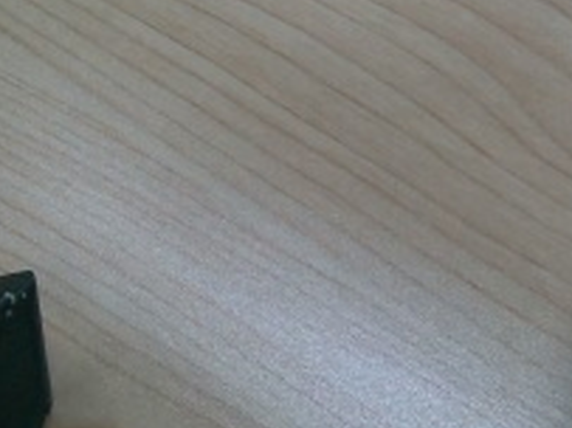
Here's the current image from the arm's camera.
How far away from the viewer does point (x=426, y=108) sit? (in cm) 12.5
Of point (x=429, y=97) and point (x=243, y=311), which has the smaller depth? point (x=243, y=311)
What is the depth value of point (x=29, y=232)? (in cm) 11.1
